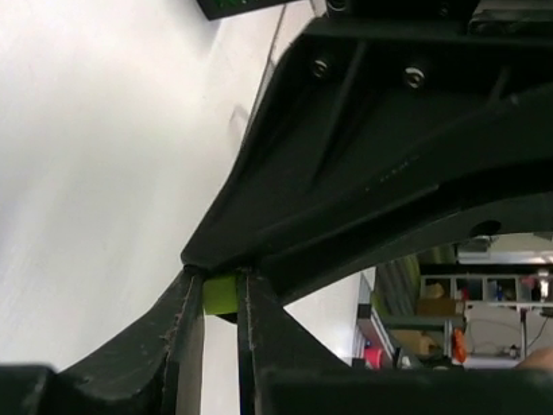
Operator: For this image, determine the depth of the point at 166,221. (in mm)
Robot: ~442mm
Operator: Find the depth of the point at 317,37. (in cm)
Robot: ~15.4cm
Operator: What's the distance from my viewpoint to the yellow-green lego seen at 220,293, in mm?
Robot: ~140mm
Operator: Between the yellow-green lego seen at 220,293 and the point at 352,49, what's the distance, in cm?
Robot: ~7.7cm
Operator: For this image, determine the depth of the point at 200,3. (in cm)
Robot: ~51.2cm
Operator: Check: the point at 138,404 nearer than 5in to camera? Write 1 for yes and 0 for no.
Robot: 1
